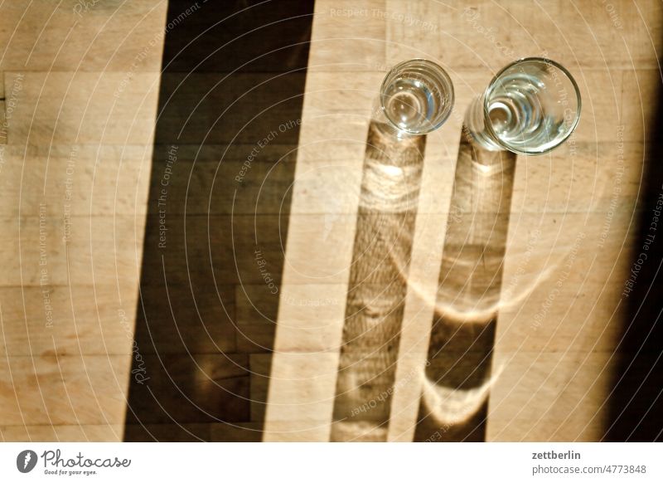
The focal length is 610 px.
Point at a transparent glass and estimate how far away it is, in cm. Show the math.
Pixel: (526, 108)
Opposite edges: (471, 133), (577, 85)
Span in pixels = √((577 − 471)² + (133 − 85)²) = 116 px
Actual span ≈ 8.5 cm
Depth = focal length × actual span / span in pixels = 610 × 8.5 / 116 = 44.7 cm
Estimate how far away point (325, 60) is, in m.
0.461
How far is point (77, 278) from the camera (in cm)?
46.8
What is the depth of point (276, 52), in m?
0.461
